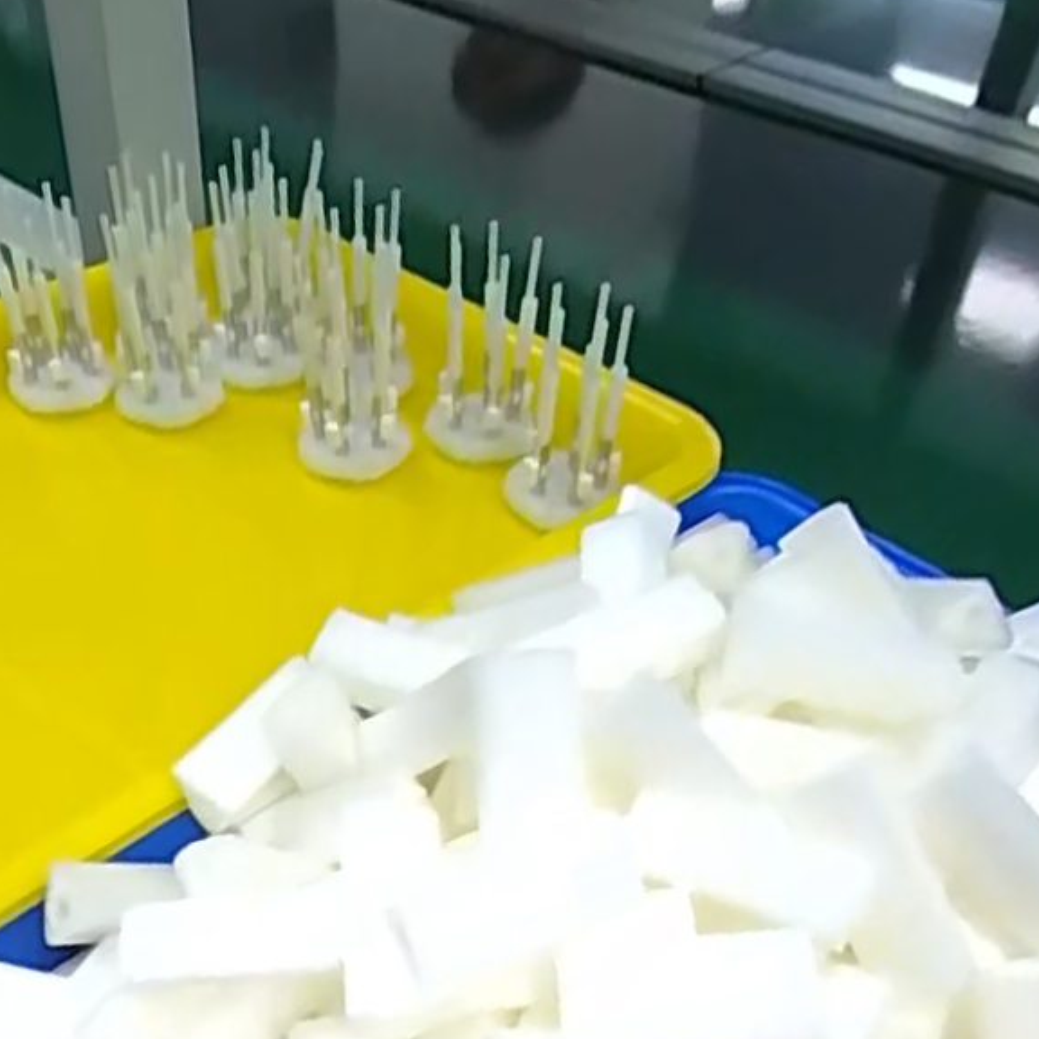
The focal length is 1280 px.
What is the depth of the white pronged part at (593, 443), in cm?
40.7
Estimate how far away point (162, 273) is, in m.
0.443
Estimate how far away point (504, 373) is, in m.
0.429
